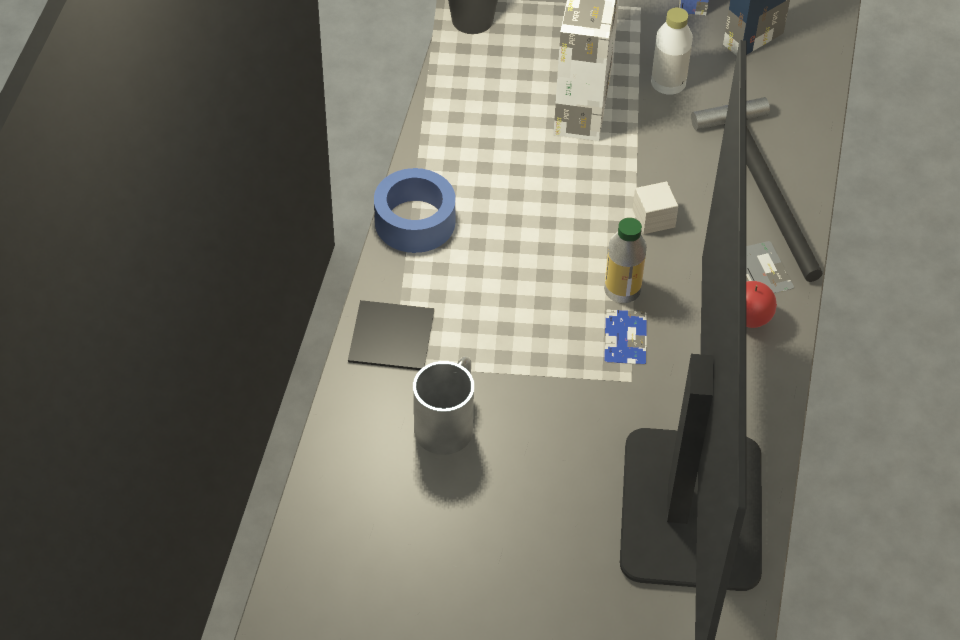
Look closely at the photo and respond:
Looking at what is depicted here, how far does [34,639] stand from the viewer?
2.369 metres

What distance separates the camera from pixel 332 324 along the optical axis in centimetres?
367.5

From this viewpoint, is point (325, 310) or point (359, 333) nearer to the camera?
point (359, 333)

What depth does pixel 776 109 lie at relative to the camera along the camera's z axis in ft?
9.012

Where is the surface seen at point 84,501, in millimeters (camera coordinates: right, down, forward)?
(-514, 236, 2471)

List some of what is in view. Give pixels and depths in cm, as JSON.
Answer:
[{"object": "tile", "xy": [391, 335], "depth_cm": 248.0}, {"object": "bottle", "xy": [672, 53], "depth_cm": 269.6}]

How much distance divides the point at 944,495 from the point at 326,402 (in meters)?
1.488

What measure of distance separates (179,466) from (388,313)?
0.582m

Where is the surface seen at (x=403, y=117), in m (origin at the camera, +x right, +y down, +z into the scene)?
(-0.162, -0.428, 4.014)

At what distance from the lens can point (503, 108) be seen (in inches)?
107.82

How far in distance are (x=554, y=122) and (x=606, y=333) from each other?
0.360 meters

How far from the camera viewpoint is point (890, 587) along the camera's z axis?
10.964ft

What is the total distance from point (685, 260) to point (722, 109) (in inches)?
10.53

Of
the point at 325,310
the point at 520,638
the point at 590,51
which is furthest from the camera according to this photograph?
the point at 325,310

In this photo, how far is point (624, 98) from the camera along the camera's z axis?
2.755m

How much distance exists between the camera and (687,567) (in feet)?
7.445

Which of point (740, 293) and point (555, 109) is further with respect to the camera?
point (555, 109)

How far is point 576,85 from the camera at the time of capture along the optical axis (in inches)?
103.23
